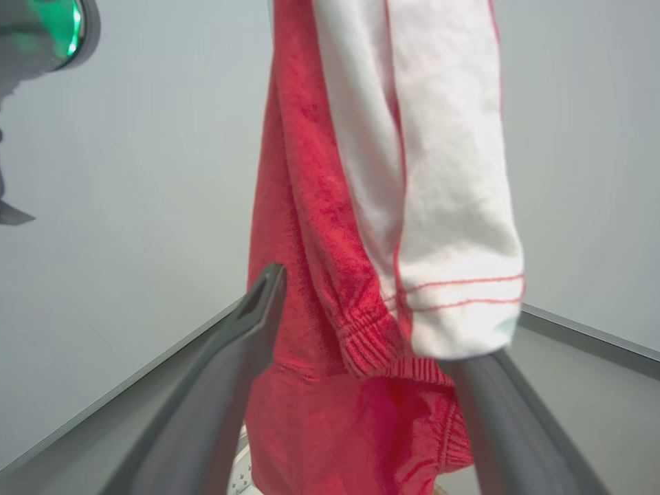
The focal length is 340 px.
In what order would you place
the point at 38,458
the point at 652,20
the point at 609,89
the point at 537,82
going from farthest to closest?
1. the point at 38,458
2. the point at 537,82
3. the point at 609,89
4. the point at 652,20

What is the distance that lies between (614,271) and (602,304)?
0.069 metres

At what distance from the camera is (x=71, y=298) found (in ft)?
1.517

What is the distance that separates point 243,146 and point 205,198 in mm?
115

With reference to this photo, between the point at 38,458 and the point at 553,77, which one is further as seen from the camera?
the point at 38,458

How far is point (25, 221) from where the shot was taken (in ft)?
1.297

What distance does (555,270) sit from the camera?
0.579 m

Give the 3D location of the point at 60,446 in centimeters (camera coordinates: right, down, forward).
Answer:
(-45.1, 33.3, 55.8)

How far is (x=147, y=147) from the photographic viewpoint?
1.576ft

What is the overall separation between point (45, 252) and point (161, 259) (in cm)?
15.5

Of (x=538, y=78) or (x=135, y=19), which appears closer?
(x=135, y=19)

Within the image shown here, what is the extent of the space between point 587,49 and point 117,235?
687mm

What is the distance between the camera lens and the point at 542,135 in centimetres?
49.7

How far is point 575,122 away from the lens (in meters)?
0.463

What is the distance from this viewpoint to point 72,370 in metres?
0.492

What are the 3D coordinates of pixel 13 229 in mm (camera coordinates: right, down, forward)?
(-366, -20, 388)

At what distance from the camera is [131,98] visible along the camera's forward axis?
443 millimetres

